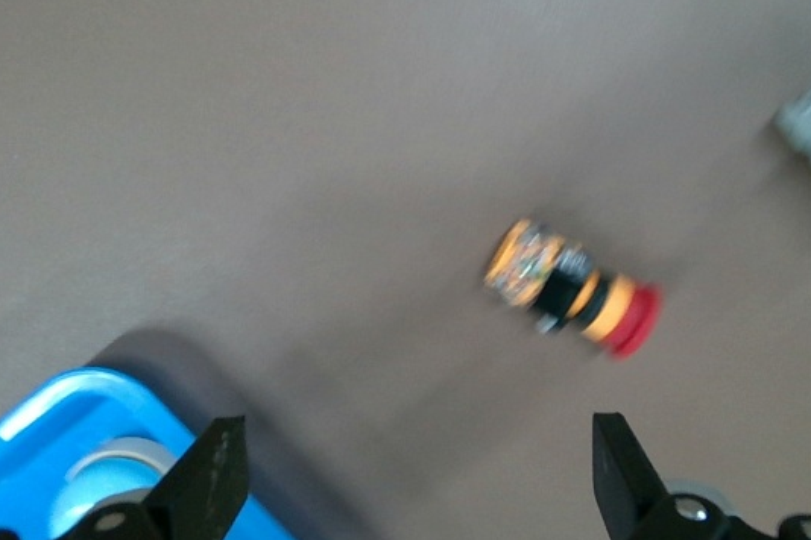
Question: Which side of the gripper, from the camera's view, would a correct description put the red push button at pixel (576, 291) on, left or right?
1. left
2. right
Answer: 2

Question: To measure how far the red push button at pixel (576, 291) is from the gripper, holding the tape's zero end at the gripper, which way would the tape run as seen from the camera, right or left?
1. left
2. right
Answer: 2

